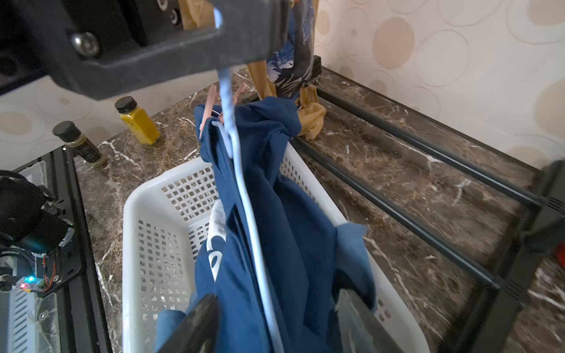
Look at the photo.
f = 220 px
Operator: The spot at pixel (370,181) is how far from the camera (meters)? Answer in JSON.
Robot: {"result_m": 0.419}
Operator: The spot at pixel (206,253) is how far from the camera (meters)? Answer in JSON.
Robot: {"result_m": 0.268}
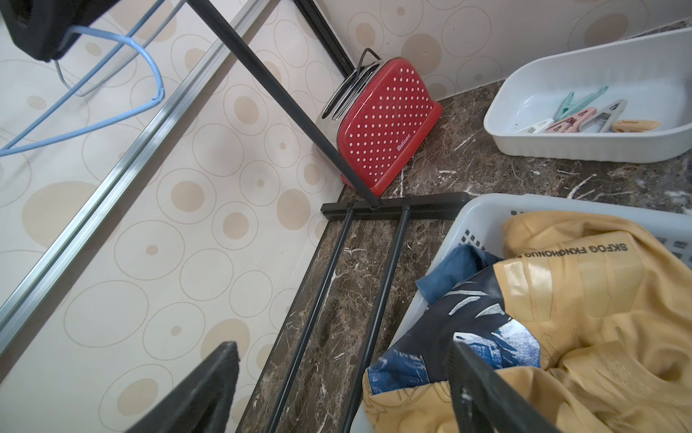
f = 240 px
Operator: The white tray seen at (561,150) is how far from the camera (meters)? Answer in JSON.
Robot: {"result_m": 0.359}
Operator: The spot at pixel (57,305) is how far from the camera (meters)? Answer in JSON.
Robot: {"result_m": 0.372}
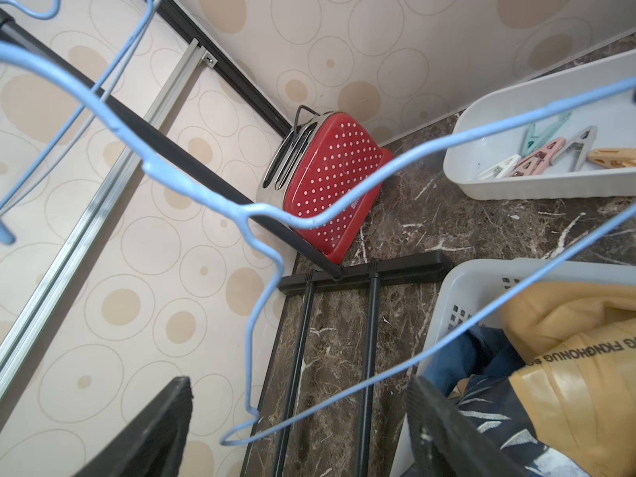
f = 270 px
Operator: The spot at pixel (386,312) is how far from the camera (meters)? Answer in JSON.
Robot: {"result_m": 0.468}
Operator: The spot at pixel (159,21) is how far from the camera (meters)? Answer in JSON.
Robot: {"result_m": 0.556}
